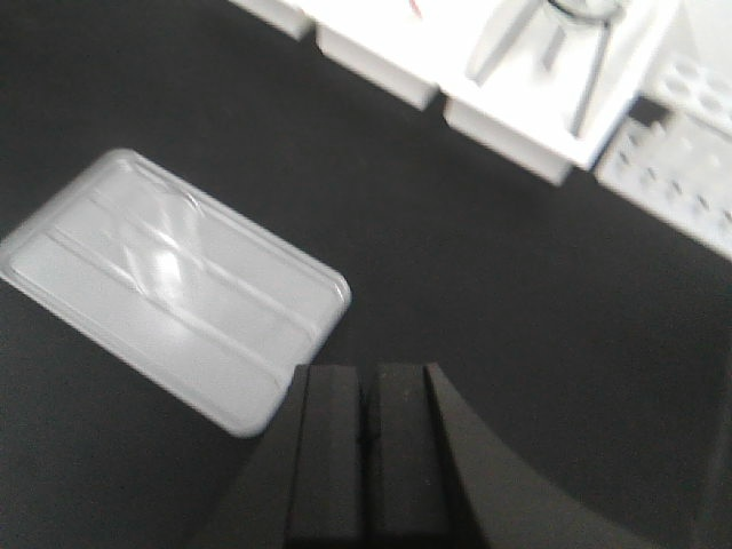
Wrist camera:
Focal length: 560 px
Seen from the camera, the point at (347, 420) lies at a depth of 0.091 meters.
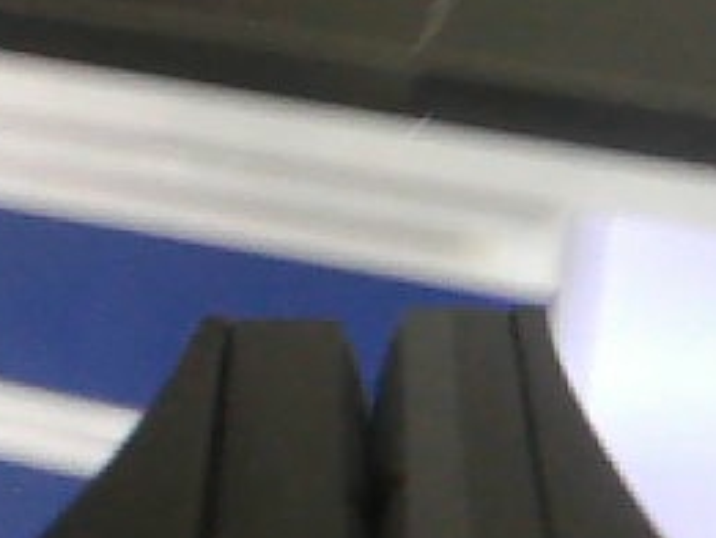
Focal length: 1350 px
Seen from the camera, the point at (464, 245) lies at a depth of 0.437 meters.
